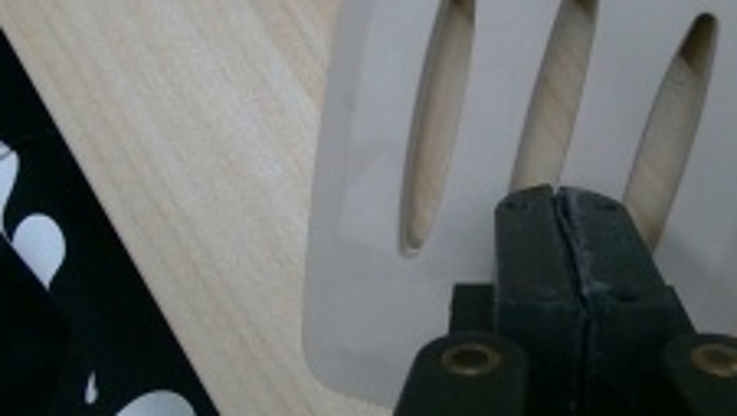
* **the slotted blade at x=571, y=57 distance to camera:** 11.4cm
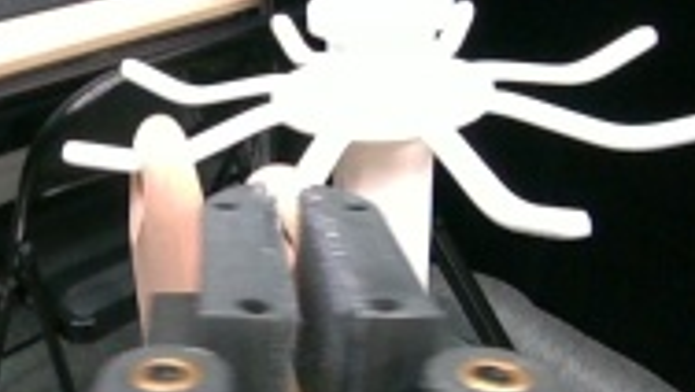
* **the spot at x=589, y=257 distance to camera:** 148.8cm
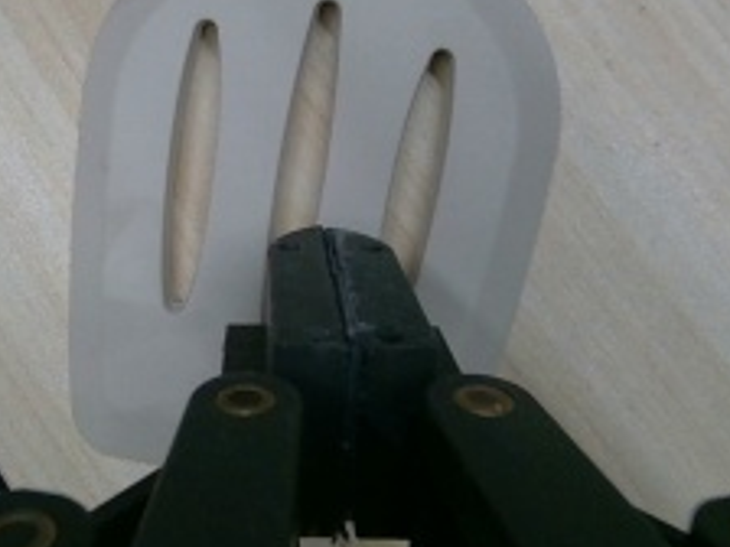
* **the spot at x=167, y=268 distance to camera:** 11.4cm
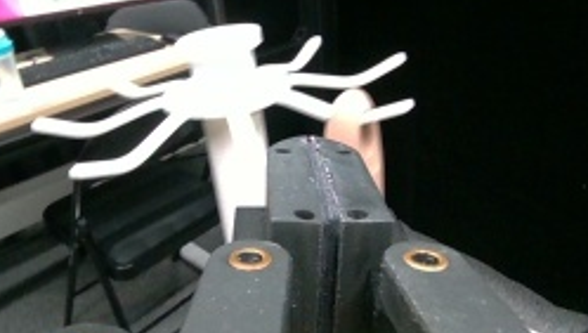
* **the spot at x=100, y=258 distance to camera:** 116.9cm
